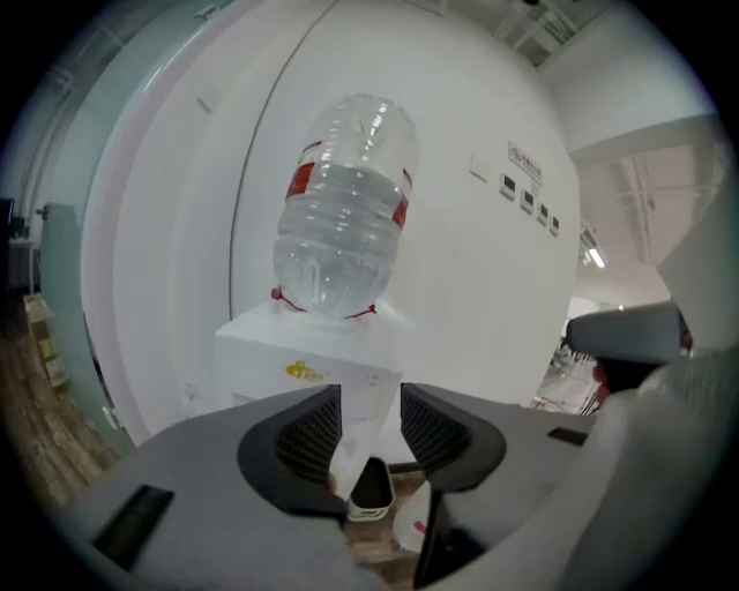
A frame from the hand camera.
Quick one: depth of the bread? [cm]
Can't see any bread.
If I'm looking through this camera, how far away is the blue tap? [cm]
No blue tap in view.
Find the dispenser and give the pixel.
[306, 359]
